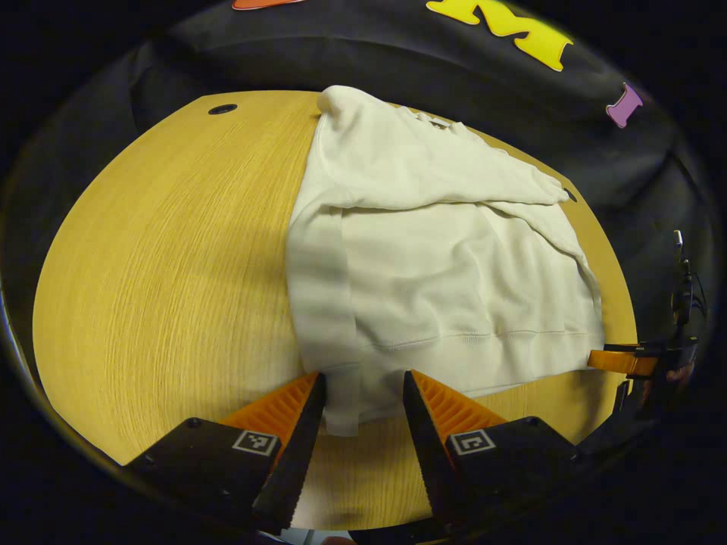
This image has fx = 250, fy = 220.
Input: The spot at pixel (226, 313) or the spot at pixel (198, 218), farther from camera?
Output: The spot at pixel (198, 218)
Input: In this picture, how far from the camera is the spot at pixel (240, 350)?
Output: 0.134 m
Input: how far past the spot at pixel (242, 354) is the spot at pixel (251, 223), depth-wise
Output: 0.040 m
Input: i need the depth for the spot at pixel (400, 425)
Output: 0.133 m
